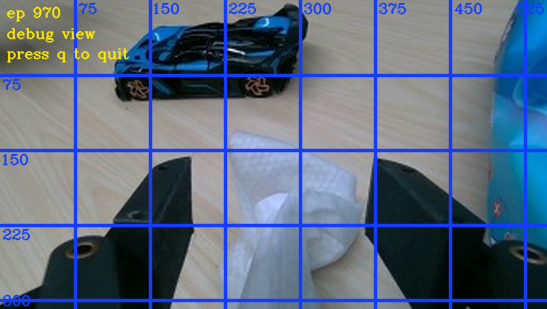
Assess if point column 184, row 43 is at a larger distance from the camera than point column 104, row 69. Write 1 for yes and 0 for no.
0
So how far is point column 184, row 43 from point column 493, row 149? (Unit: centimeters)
20.4 cm
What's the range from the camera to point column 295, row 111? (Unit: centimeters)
23.0 cm
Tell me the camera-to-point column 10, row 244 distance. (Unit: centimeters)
18.4 cm
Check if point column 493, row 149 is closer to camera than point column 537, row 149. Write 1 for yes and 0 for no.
0
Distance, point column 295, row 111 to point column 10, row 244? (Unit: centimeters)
18.2 cm
